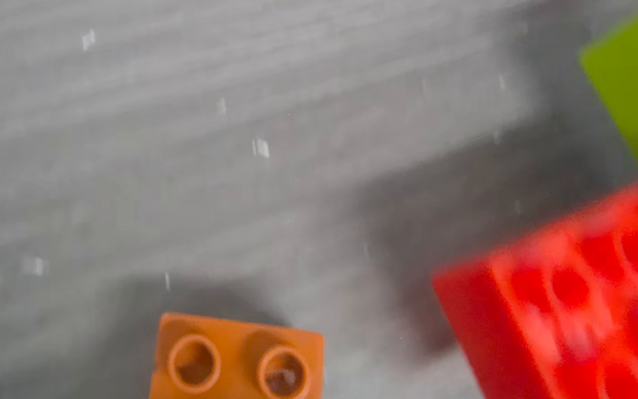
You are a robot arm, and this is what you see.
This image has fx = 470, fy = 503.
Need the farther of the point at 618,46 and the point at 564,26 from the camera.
The point at 564,26
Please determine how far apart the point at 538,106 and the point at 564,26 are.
Roughly 3.2 centimetres
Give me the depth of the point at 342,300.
Roughly 11.7 centimetres
